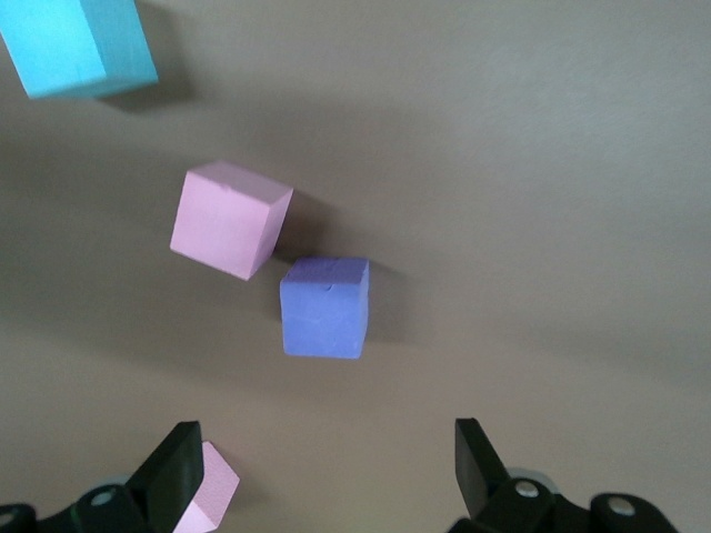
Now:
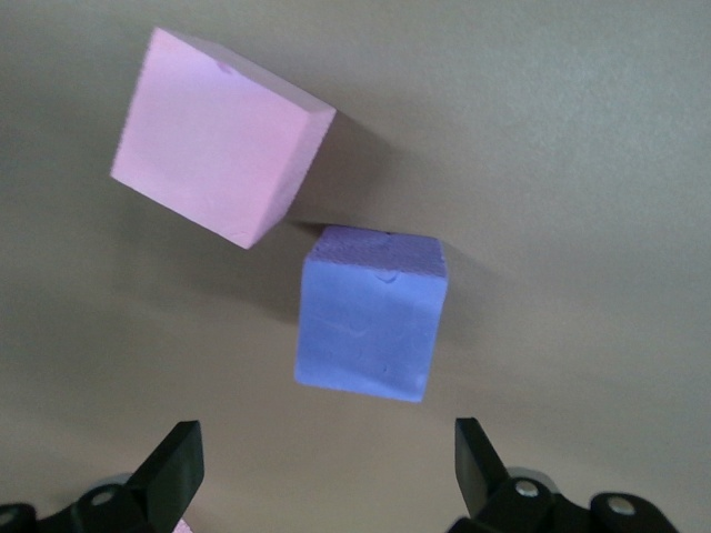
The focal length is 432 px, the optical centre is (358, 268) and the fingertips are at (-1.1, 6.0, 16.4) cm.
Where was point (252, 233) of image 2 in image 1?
[249, 270]
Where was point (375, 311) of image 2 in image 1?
[323, 308]
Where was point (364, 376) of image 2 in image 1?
[324, 346]
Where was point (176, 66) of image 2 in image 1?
[199, 190]
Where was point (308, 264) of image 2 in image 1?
[282, 285]
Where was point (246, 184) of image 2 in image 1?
[242, 245]
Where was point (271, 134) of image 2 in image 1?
[252, 218]
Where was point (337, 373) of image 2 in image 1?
[308, 346]
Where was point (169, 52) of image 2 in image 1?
[195, 183]
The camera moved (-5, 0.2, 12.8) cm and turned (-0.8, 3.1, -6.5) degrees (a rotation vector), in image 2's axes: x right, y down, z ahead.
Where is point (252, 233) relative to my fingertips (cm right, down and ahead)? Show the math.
Same point in image 1: (249, 270)
Lens distortion: small
Corrected for the turn = (249, 270) rotated by (0.8, -3.1, 6.5) degrees = (225, 250)
Disparity in x = 225 - 252 = -27 px
Pixels from centre = 225 - 358 = -133 px
Depth = (focal length × move right - pixels from centre × move ahead) / disparity = (432 × (-5) - (-133) × 12.8) / (-27) = (-2160 - (-1702.4)) / (-27) = -457.6 / (-27) = 16.9 cm
Right of the camera = (x - centre x) × depth / focal length = (252 - 358) × 16.9 / 432 = -4.1 cm
Down from the camera = (y - centre y) × depth / focal length = (233 - 268) × 16.9 / 432 = -1.4 cm
From the fingertips = (right, down, depth) - fingertips = (-4.1, -1.4, 16.9) - (-1.1, 6.0, 16.4) = (-3.0, -7.4, 0.5) cm
Between the fingers? no
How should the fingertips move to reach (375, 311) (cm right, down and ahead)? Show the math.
Same point in image 1: (323, 308)
Lens distortion: small
Corrected for the turn = (323, 308) rotated by (0.8, -3.1, 6.5) degrees = (295, 297)
Disparity in x = 295 - 375 = -80 px
Pixels from centre = 295 - 358 = -63 px
Depth = (focal length × move right - pixels from centre × move ahead) / disparity = (432 × (-5) - (-63) × 12.8) / (-80) = (-2160 - (-806.4)) / (-80) = -1353.6 / (-80) = 16.9 cm
Right of the camera = (x - centre x) × depth / focal length = (375 - 358) × 16.9 / 432 = 0.7 cm
Down from the camera = (y - centre y) × depth / focal length = (311 - 268) × 16.9 / 432 = 1.7 cm
From the fingertips = (right, down, depth) - fingertips = (0.7, 1.7, 16.9) - (-1.1, 6.0, 16.4) = (1.8, -4.3, 0.5) cm
Between the fingers? no
